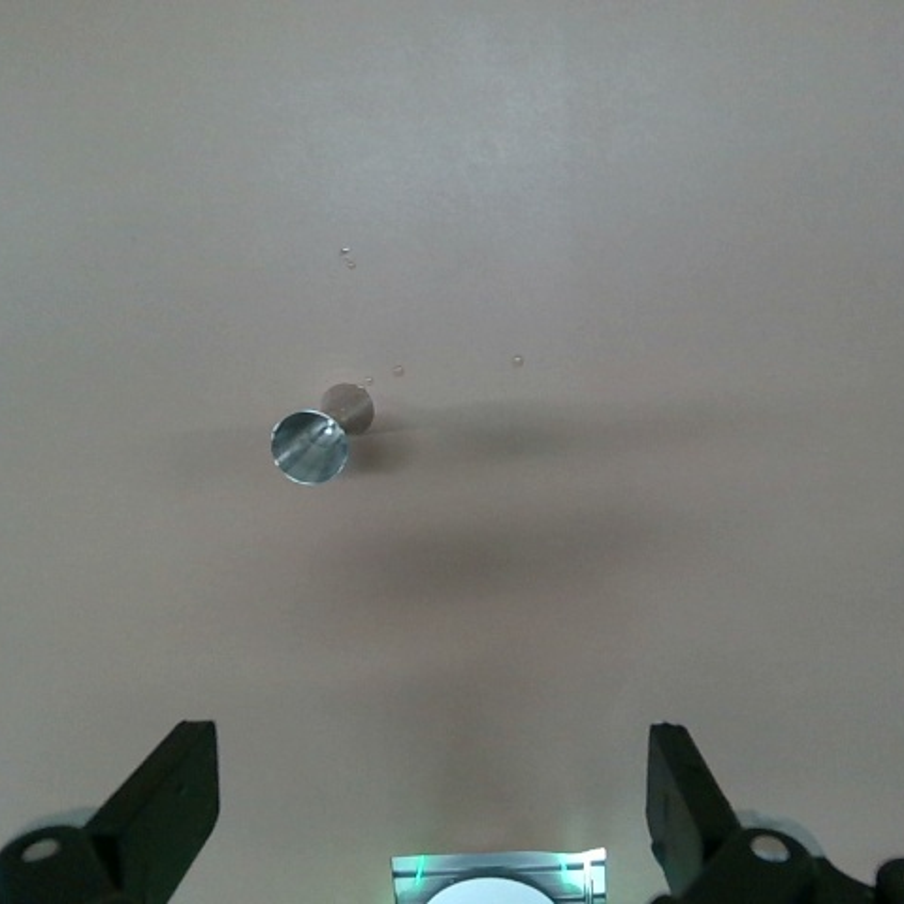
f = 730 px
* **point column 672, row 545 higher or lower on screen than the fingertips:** higher
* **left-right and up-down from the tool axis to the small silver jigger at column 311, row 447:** 3.8in to the left and 1.7in up
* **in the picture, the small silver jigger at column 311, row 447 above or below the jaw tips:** above
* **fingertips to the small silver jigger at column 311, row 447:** 12.4in
